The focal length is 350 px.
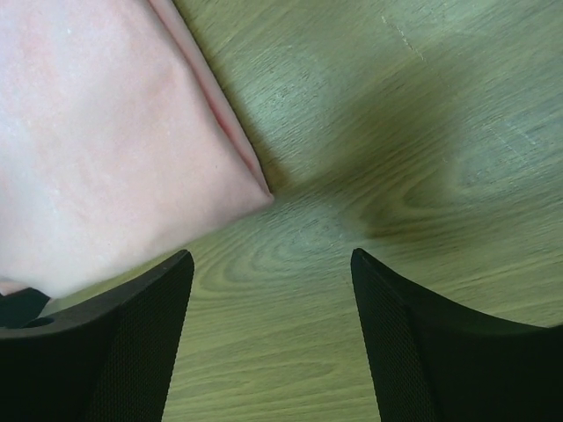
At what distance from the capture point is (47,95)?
16.8 centimetres

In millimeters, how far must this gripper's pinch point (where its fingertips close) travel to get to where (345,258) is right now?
41

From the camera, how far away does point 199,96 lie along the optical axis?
0.499 ft

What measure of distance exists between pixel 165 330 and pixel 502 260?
137 millimetres

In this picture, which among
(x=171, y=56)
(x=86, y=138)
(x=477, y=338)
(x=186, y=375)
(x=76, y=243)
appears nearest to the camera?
(x=477, y=338)

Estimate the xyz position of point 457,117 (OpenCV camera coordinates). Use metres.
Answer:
(0.066, -0.036, 0.130)

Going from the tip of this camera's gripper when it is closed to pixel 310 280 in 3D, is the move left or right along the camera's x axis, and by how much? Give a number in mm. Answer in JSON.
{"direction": "right", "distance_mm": 20}

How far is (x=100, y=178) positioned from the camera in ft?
0.58

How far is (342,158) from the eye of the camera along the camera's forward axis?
15.0cm

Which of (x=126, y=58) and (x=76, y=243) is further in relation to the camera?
(x=76, y=243)

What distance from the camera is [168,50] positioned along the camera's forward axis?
0.15 meters

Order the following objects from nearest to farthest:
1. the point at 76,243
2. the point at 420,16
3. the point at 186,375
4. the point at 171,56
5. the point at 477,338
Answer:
the point at 477,338
the point at 420,16
the point at 171,56
the point at 76,243
the point at 186,375

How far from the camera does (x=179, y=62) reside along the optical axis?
14.8 cm

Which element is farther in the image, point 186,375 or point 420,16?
point 186,375

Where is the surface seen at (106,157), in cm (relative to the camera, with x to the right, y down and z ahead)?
(-8.9, -2.8, 17.2)

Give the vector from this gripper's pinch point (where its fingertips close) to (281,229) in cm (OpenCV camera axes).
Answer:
(0.5, -1.1, 2.5)

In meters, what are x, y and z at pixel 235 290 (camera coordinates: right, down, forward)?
(-0.028, 0.045, 0.200)

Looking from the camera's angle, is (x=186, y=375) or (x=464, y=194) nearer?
(x=464, y=194)

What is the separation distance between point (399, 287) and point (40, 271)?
0.23 metres

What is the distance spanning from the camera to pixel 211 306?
0.21 metres

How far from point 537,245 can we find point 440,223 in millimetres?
38

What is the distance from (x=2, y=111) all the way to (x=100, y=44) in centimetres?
7.4

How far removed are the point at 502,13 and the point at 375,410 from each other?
0.668 feet

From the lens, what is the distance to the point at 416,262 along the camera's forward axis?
0.16 meters

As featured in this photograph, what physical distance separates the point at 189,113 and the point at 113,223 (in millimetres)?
76

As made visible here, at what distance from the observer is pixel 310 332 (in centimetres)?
19.4

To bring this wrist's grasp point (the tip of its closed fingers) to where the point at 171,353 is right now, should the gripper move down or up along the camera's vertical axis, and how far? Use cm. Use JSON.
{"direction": "down", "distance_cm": 3.1}
